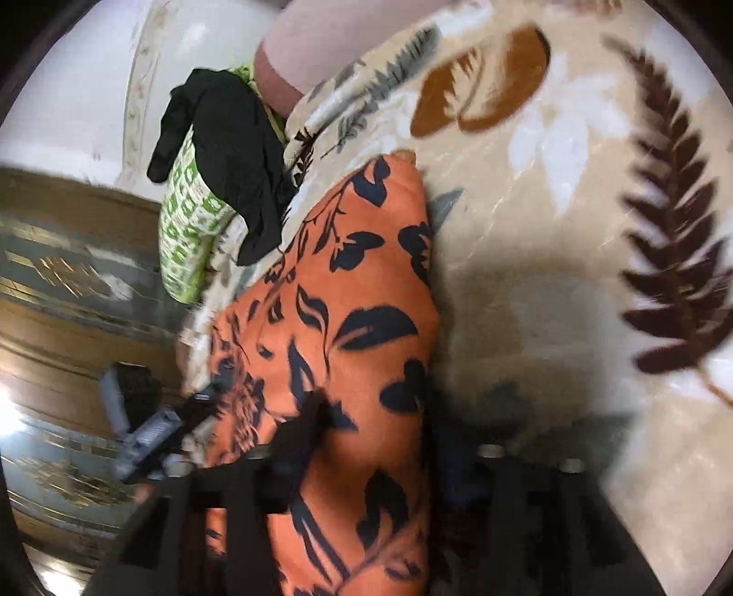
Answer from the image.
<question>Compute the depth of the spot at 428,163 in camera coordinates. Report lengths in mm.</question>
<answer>Roughly 158 mm</answer>
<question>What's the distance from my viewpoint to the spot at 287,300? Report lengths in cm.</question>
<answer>Roughly 13.1 cm</answer>
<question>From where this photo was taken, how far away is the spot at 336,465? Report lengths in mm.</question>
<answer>Roughly 83 mm</answer>
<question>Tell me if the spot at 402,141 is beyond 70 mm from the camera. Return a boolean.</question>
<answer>True</answer>
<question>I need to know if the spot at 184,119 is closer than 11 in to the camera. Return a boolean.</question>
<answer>False</answer>
